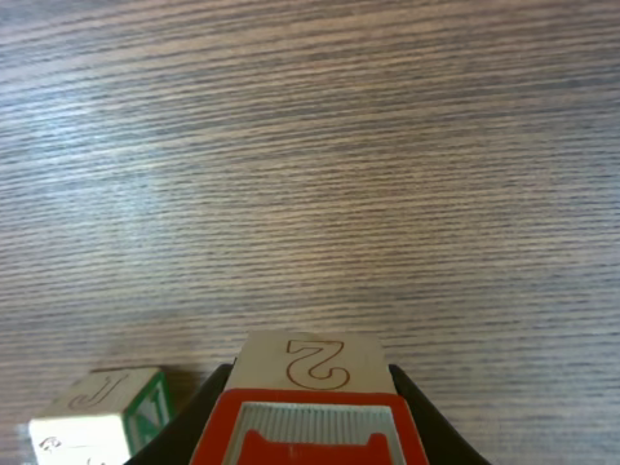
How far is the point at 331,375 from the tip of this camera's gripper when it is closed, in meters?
0.010

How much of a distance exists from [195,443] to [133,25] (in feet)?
0.405

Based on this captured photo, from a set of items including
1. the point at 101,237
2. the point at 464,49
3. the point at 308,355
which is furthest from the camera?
the point at 101,237

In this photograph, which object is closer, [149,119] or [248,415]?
[248,415]

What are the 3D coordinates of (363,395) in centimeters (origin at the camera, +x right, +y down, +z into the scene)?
(1.0, 3.0, 7.8)

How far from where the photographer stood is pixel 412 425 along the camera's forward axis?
0.064 meters

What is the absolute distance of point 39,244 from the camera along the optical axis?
14.6 cm

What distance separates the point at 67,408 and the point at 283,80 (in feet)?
0.397

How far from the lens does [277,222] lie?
13.7 centimetres

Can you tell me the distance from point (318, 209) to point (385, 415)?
0.247 feet

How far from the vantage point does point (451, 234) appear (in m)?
0.133

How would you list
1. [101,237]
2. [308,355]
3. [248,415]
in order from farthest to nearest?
[101,237] → [308,355] → [248,415]

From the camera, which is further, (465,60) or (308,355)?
(465,60)

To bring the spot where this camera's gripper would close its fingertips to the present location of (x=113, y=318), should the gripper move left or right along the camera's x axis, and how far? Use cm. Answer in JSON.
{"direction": "left", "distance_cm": 7.0}

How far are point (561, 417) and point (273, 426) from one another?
0.397ft

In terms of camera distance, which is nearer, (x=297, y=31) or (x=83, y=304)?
(x=297, y=31)

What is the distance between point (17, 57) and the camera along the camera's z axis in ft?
0.440

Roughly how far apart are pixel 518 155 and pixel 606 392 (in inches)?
3.37

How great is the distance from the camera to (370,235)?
5.34 inches

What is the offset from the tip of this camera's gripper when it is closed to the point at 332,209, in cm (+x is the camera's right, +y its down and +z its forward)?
(0.8, -4.2, 4.0)

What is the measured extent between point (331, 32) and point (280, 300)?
8.6cm

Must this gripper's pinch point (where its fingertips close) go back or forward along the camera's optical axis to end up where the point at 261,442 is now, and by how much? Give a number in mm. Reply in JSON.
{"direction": "back", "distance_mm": 30}

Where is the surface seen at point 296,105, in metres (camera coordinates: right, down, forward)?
(-0.004, -0.039, 0.130)

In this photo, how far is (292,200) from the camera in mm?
136

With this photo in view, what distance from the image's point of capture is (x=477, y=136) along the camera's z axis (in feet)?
0.418

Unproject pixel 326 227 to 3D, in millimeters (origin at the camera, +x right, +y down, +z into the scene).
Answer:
(5, -1, 136)

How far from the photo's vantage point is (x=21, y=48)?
133mm
